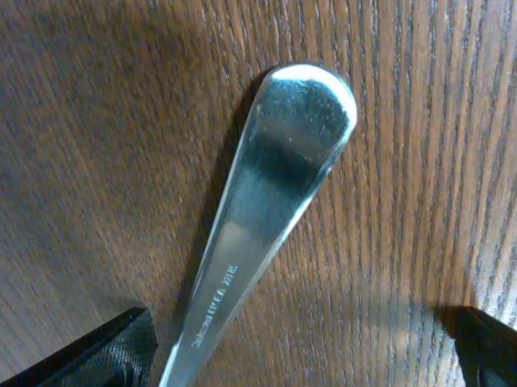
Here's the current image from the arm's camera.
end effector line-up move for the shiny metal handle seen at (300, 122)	right by 0.0 cm, then up by 5.5 cm
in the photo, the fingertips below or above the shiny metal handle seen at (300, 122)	below
